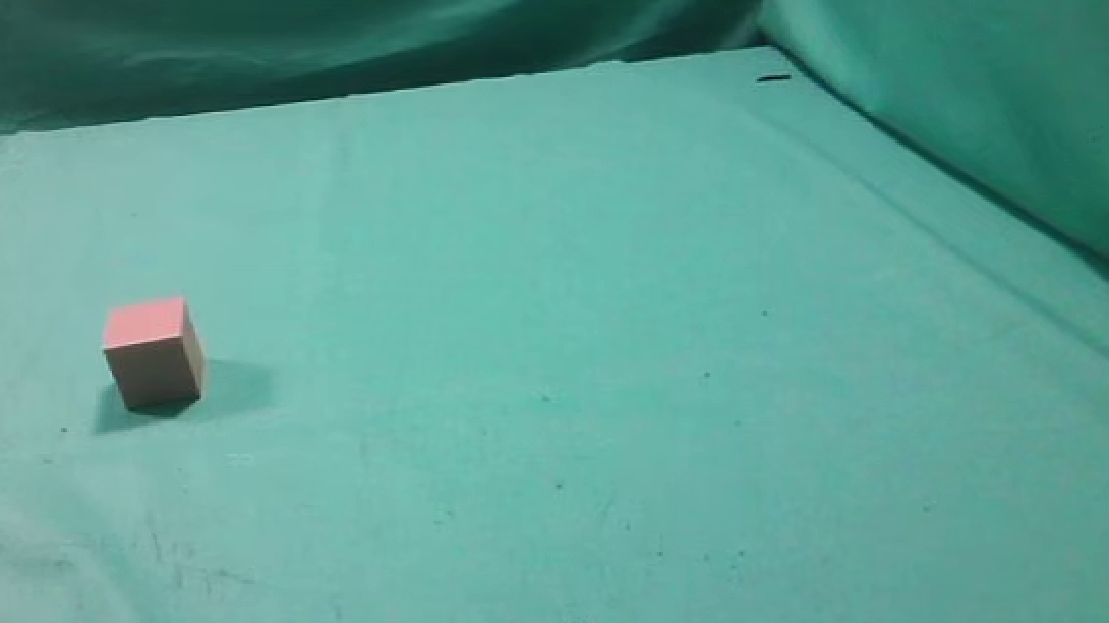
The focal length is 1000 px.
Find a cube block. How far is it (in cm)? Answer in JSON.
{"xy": [155, 353], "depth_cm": 35.7}
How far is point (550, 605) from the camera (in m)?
0.29
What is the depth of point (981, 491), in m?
0.30
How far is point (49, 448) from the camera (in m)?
0.36
